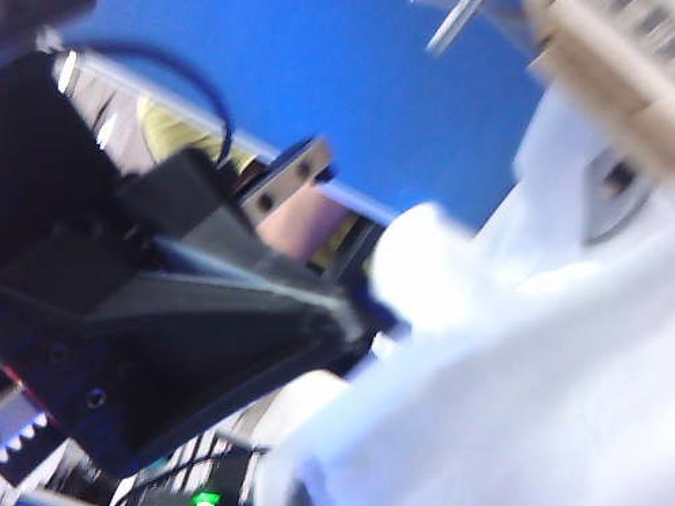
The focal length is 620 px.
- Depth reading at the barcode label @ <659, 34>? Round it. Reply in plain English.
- Maybe 20 cm.
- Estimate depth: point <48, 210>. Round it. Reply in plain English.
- Around 16 cm.
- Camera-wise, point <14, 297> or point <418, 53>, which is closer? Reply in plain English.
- Point <14, 297>, it seems.
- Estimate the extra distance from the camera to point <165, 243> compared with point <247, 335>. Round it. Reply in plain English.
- Approximately 3 cm.
